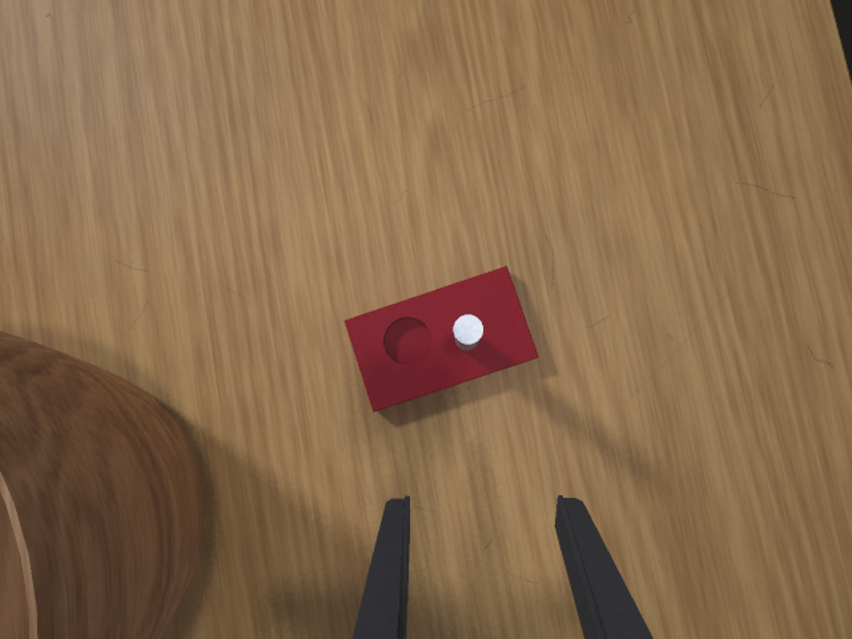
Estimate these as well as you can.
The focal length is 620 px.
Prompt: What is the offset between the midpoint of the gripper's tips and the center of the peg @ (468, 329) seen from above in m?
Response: 0.040

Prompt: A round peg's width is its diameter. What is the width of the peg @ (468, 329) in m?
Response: 0.010

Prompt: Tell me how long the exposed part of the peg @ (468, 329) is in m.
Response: 0.069

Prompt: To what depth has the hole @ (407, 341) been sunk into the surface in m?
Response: 0.006

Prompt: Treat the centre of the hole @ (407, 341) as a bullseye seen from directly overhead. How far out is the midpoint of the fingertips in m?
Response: 0.048

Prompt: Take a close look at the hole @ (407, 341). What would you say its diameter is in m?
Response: 0.022

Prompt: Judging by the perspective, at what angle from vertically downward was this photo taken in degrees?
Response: 6

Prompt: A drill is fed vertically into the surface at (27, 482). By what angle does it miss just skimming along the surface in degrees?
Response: 3

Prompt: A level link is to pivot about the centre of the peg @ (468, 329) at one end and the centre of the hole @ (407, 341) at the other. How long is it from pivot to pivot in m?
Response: 0.027

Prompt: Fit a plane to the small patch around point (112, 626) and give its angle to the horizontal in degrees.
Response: 84

